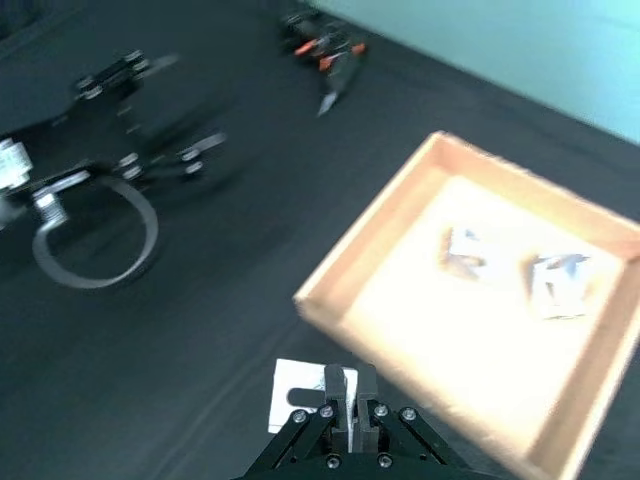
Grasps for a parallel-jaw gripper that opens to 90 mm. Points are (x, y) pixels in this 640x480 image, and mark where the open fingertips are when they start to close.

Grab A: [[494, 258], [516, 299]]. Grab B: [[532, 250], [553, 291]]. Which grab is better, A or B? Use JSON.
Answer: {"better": "B", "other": "misses"}

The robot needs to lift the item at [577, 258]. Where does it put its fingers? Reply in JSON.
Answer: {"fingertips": [[507, 289], [594, 264]]}

